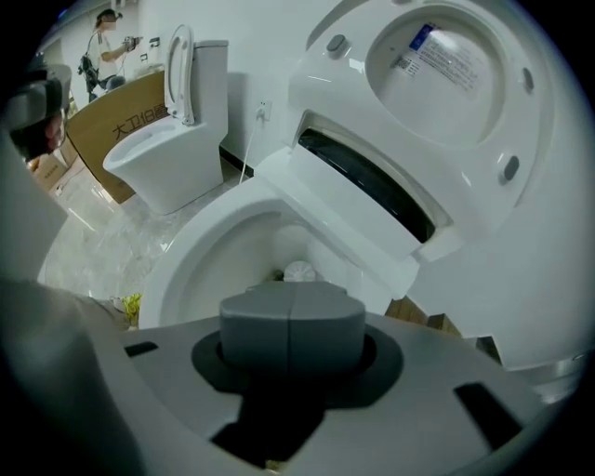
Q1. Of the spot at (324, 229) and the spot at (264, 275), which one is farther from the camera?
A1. the spot at (264, 275)

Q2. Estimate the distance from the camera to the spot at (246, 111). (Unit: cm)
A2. 50.0 cm

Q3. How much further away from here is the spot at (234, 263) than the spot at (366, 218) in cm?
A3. 10.8 cm

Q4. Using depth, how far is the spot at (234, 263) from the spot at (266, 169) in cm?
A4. 23.7 cm

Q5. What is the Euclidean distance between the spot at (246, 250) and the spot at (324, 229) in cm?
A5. 21.2 cm

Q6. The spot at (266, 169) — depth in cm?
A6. 28.4 cm

